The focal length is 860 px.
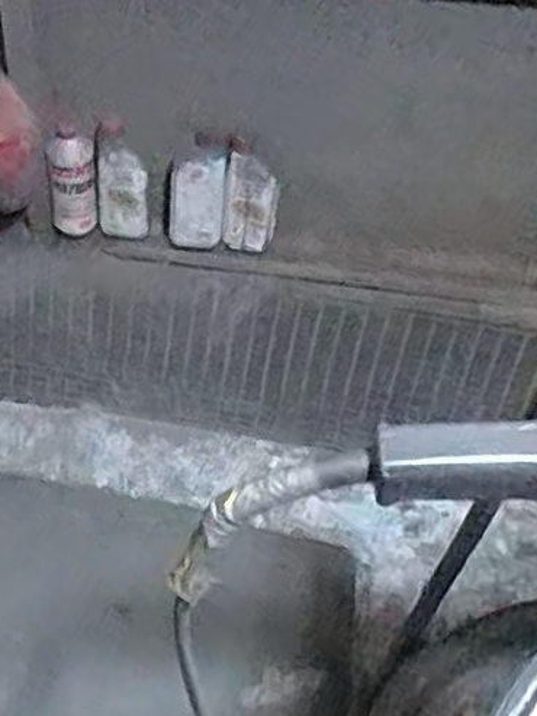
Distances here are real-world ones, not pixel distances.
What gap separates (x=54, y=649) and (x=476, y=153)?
1027 millimetres

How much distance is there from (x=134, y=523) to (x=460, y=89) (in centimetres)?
84.8

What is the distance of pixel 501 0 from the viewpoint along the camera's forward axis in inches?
48.78

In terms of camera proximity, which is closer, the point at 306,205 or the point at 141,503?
the point at 141,503

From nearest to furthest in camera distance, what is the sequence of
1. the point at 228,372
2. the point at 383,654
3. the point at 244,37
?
the point at 383,654, the point at 244,37, the point at 228,372

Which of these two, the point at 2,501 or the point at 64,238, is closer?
the point at 2,501

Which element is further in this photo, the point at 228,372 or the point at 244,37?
the point at 228,372

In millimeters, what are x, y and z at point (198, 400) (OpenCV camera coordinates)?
(-116, 68, 1401)

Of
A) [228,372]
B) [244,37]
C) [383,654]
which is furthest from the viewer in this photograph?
[228,372]

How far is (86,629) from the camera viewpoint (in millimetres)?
1150

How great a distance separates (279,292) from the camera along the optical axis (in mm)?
1498

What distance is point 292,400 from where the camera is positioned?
1.416 metres

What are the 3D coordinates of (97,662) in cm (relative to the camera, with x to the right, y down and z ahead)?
(-22.2, 39.4, 112.2)

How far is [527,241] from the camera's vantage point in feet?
5.108

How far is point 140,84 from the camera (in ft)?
4.363

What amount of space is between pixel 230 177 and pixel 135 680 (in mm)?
778

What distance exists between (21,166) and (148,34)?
0.282 metres

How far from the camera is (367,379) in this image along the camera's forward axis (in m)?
1.458

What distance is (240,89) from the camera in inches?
53.02

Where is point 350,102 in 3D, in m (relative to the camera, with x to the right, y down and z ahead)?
(0.130, -0.410, 1.383)

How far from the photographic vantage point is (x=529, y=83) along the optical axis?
4.545 ft

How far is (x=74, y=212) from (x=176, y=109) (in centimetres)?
26.4

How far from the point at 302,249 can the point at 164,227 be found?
24.5 centimetres
